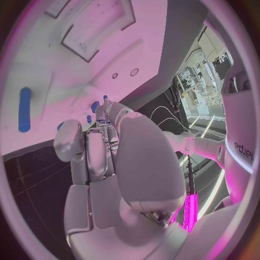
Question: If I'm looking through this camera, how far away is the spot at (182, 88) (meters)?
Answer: It's roughly 2.48 m from the lens.

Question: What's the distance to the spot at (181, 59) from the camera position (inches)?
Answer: 7 in or so.

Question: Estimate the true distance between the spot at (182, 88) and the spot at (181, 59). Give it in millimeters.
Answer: It comes to 3378 mm.

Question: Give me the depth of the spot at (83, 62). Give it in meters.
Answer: About 0.08 m from the camera.

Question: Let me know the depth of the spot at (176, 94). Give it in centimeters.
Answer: The camera is 56 cm from the spot at (176, 94).

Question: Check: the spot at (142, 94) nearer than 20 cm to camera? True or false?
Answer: False

